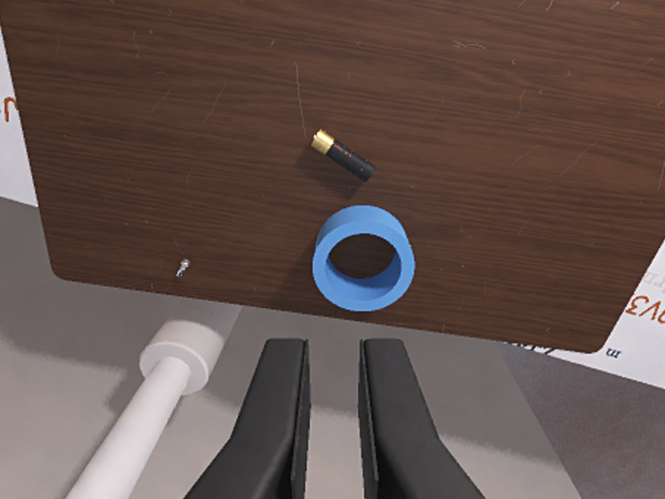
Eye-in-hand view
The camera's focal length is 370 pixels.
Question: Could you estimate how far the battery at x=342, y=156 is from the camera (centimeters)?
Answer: roughly 35.3 centimeters

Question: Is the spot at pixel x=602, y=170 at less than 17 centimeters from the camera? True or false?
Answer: false

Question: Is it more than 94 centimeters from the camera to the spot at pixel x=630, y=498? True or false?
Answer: true

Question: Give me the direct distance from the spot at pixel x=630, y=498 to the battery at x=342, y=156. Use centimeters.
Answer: roughly 198.5 centimeters

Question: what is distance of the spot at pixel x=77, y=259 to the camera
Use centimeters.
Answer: roughly 43.0 centimeters

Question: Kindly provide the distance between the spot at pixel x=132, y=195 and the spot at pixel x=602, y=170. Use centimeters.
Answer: roughly 48.2 centimeters

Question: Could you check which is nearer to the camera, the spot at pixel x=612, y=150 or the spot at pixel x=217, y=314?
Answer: the spot at pixel x=612, y=150

